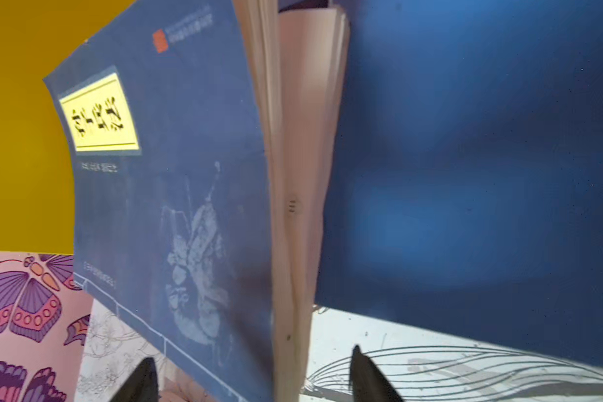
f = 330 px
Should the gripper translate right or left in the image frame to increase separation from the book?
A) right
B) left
A) right
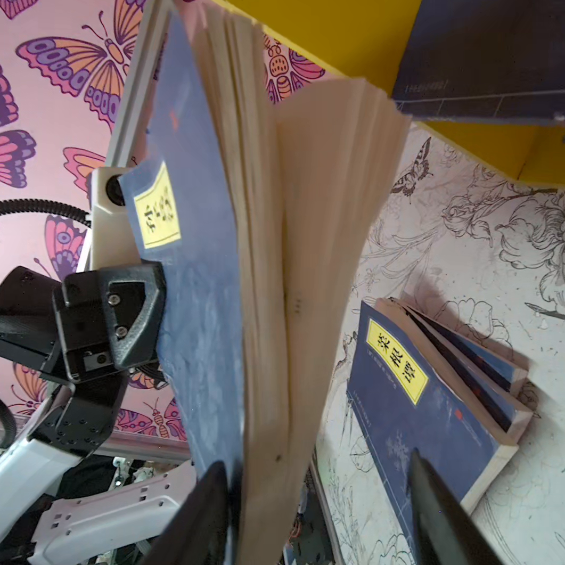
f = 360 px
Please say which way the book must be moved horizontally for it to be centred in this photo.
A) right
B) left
B) left
